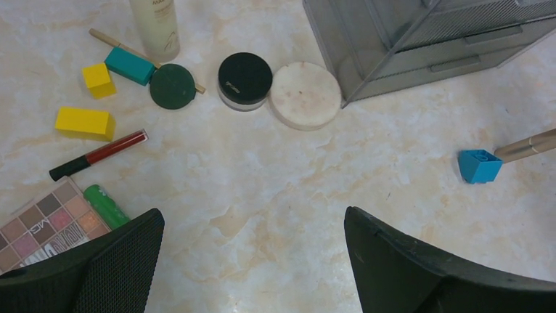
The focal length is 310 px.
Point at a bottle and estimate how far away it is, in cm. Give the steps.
Location: (155, 25)
Endpoints: (138, 34), (177, 27)
Span in the image = √((177 − 138)² + (34 − 27)²) = 40 px
True span ≈ 4.1 cm
Depth = focal length × true span ÷ span in the image = 310 × 4.1 ÷ 40 = 31.8 cm
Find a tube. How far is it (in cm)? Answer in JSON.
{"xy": [528, 146], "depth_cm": 36.0}
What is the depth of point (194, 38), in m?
0.388
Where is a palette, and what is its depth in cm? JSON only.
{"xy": [34, 229], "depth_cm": 30.4}
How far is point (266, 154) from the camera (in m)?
0.363
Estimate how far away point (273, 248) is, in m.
0.338
